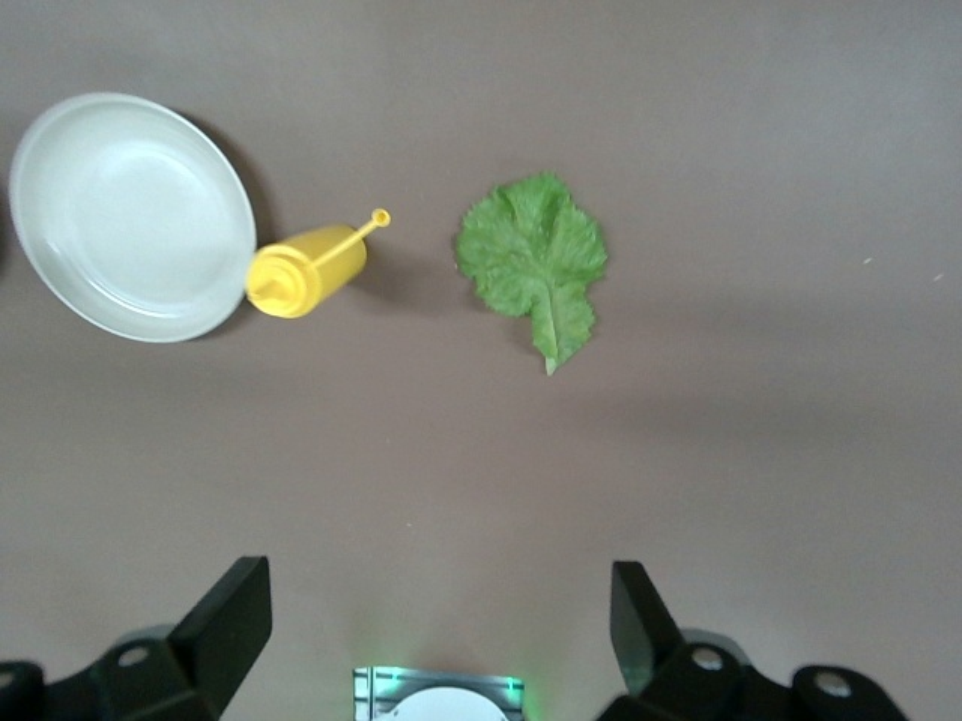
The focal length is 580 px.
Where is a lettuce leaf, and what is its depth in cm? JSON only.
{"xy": [529, 248], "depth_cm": 48.3}
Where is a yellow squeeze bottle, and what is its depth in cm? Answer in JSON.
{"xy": [295, 271], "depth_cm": 35.8}
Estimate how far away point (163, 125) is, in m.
0.46
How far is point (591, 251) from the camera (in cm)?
48.2
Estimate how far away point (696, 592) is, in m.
0.61
